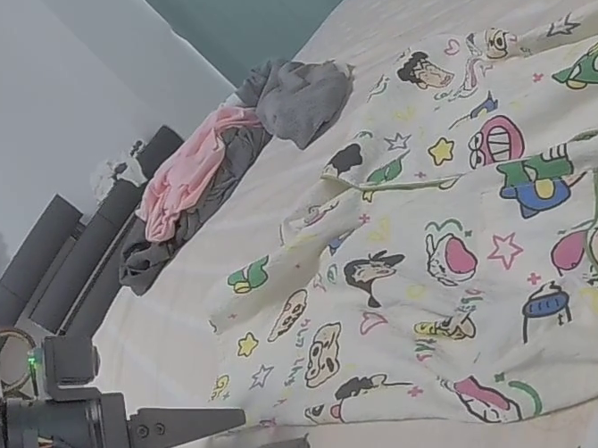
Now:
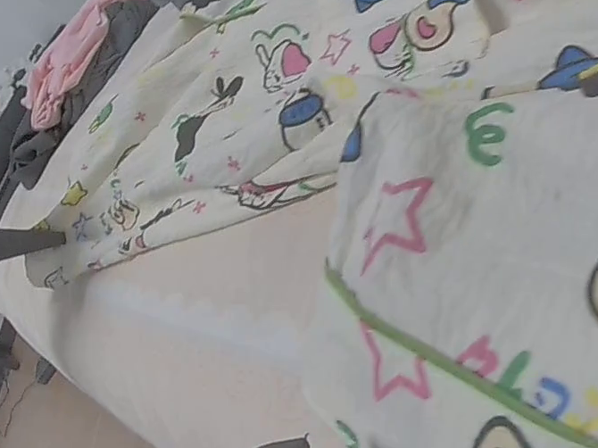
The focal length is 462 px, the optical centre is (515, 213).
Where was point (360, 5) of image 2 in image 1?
[525, 211]
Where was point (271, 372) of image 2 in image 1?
out of view
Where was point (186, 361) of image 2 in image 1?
out of view
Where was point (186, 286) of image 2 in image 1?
out of view
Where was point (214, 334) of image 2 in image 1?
out of view
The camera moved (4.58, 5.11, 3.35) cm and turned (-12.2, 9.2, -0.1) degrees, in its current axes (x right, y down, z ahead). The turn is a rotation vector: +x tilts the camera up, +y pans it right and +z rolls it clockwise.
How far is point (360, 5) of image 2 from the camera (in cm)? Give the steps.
Match in image 1: (525, 211)
Lens distortion: too large to triangulate
Depth by eye ~ 22.4 cm
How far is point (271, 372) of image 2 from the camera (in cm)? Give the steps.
Match in image 1: out of view, so can't triangulate
Depth by eye ~ 14.5 cm
